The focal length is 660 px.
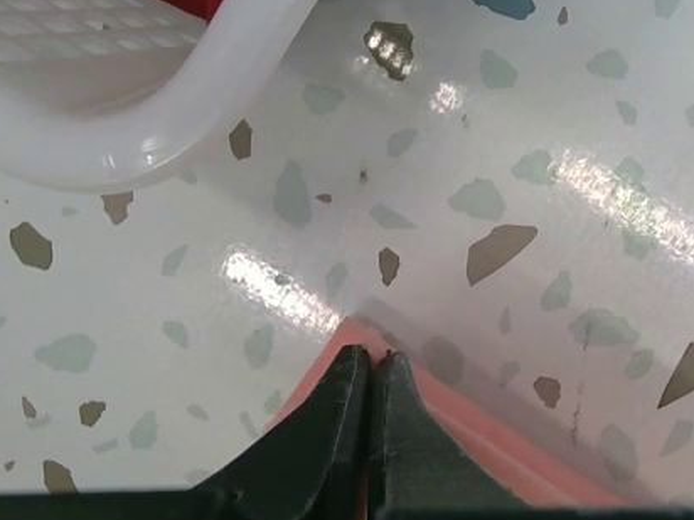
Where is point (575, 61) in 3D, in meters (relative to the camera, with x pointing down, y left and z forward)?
(-0.062, -0.071, 0.197)

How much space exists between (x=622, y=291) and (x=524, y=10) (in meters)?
0.094

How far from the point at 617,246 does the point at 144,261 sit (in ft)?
0.533

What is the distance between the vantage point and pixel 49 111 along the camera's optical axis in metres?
0.126

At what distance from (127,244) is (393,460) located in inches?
7.09

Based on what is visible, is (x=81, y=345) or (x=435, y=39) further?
(x=81, y=345)

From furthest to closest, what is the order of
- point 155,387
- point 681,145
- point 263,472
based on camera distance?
point 155,387 > point 681,145 > point 263,472

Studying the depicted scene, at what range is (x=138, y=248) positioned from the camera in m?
0.240

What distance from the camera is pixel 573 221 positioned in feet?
0.671

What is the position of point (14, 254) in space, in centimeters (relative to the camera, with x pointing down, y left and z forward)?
(-0.2, 12.1, 25.2)

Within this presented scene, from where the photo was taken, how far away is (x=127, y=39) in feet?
0.581

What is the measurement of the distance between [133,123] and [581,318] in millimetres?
151

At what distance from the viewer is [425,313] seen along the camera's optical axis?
220mm

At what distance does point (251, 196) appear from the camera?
8.96 inches

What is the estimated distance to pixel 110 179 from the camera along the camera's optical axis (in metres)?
0.122

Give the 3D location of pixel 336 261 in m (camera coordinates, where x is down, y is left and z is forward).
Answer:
(0.001, 0.003, 0.224)

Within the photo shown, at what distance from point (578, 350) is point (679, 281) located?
3.9cm

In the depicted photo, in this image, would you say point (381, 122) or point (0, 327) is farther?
point (0, 327)

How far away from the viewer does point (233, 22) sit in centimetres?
11.2

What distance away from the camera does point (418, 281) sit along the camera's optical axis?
8.62 inches

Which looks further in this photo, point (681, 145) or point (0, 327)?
point (0, 327)

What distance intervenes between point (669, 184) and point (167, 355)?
18.1cm

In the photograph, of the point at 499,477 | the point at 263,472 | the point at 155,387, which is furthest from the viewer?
the point at 155,387
